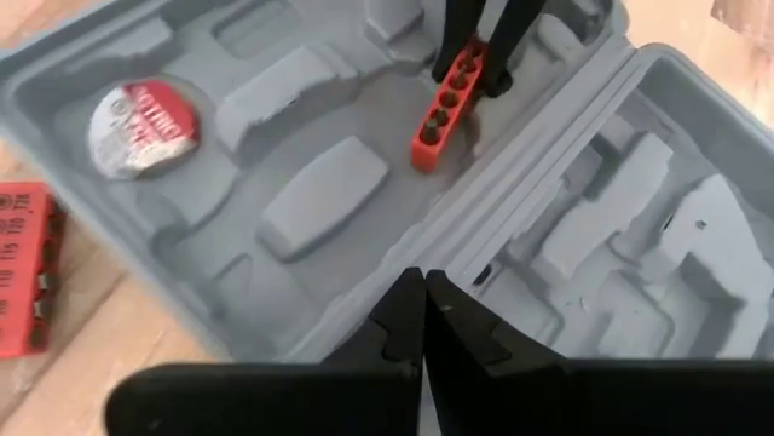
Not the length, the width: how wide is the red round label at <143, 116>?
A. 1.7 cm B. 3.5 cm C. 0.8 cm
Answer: B. 3.5 cm
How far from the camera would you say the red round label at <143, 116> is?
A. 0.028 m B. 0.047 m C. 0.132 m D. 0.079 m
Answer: C. 0.132 m
